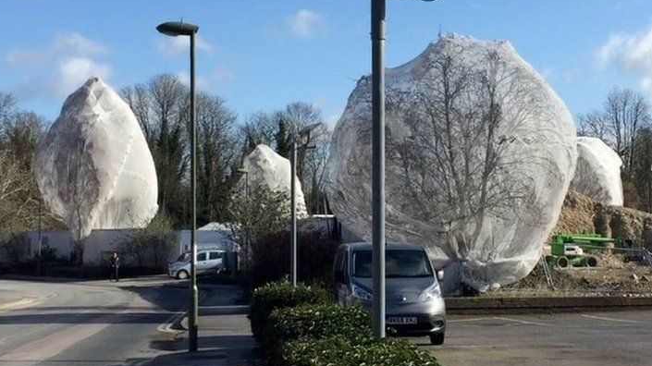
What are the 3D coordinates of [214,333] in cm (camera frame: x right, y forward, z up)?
(-254, 2192, -341)

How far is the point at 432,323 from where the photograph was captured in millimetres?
17135

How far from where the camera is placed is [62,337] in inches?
830

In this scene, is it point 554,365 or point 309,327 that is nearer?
point 309,327

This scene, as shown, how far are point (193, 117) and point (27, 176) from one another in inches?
2488

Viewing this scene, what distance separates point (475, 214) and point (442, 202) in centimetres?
100

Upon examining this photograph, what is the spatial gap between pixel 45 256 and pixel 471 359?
57208mm

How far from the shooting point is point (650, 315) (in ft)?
75.6

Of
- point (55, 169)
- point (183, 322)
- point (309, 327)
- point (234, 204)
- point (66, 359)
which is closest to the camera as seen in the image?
point (309, 327)

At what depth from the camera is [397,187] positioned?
88.1 feet

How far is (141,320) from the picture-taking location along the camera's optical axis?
2675 cm

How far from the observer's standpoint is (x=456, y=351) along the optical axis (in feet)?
53.9

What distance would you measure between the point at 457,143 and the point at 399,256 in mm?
7954

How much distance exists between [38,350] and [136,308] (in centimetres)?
1403

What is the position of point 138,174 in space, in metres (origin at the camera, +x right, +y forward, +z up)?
(-13.58, 69.57, 0.64)

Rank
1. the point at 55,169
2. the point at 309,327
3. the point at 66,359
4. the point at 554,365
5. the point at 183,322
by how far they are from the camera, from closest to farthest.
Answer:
the point at 309,327, the point at 554,365, the point at 66,359, the point at 183,322, the point at 55,169

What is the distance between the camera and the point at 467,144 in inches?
1033

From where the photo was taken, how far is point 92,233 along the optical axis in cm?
6574

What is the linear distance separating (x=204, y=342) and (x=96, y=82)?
53836 mm

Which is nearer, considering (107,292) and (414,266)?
(414,266)

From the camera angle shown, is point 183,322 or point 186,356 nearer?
point 186,356

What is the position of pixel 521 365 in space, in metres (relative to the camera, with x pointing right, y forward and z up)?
(2.86, 14.28, -2.68)

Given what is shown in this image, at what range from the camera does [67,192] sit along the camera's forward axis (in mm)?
66917
